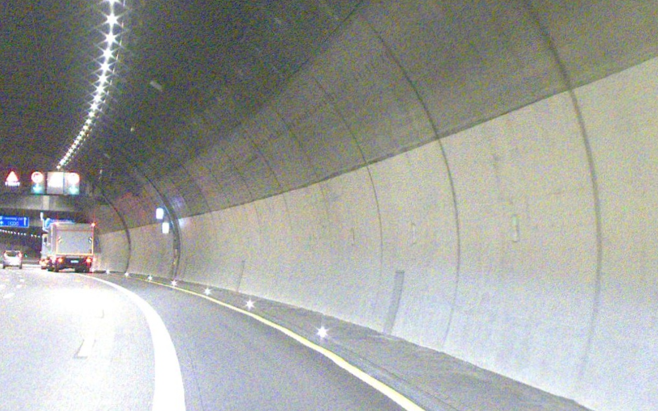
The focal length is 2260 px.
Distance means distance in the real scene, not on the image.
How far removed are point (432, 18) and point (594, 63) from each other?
286 inches

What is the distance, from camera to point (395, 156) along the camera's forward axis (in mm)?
39687

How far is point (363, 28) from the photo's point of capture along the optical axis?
3416cm

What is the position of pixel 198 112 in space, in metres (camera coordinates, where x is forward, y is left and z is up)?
(75.51, 4.34, 3.09)

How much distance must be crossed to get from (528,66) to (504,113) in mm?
3053

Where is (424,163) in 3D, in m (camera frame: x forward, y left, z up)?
(36.31, -1.52, 0.66)

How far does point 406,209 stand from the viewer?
40319 mm

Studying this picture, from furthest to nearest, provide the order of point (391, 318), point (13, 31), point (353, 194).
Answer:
point (13, 31) → point (353, 194) → point (391, 318)

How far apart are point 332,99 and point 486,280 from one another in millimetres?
13895

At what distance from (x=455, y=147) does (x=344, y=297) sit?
19861 millimetres

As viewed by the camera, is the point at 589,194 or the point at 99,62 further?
the point at 99,62

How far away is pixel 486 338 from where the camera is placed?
29632mm

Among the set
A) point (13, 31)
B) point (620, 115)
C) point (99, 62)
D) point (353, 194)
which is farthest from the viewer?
point (99, 62)

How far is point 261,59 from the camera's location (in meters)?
49.5

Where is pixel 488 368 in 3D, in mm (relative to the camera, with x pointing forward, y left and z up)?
(28413, -2004, -2035)

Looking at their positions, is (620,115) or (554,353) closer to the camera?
(620,115)

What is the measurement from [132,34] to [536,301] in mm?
36514

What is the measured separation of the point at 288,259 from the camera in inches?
2732

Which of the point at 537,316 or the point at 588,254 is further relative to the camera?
the point at 537,316

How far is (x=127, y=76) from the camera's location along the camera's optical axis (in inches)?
3013

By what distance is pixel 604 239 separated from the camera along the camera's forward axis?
22.5 m

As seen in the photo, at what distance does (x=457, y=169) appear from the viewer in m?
32.7

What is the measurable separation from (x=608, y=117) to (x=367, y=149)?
22.3 metres
